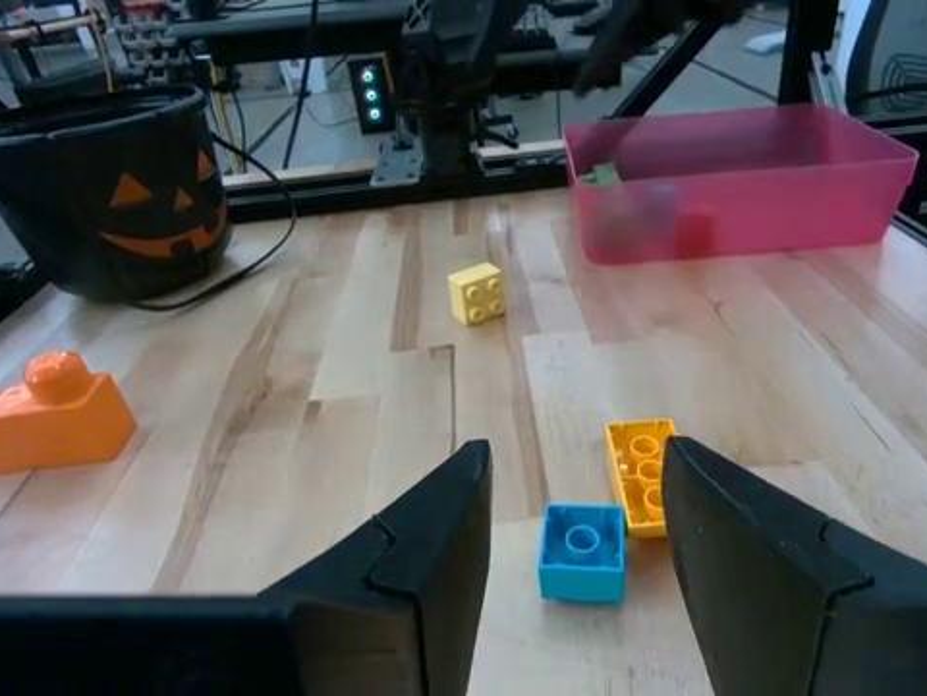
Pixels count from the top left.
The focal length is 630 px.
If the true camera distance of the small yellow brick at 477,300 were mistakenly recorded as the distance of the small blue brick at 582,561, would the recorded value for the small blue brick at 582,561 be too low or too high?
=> too high
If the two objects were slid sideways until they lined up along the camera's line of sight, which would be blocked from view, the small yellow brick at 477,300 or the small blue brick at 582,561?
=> the small yellow brick
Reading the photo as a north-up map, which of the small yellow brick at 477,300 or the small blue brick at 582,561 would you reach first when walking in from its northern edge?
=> the small yellow brick
